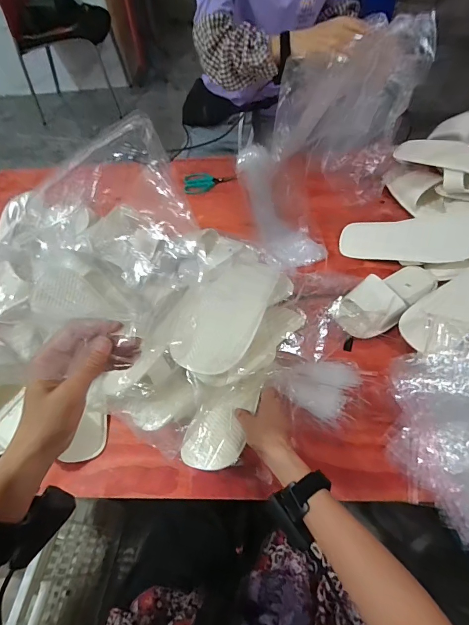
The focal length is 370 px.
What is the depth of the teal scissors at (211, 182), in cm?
99.9
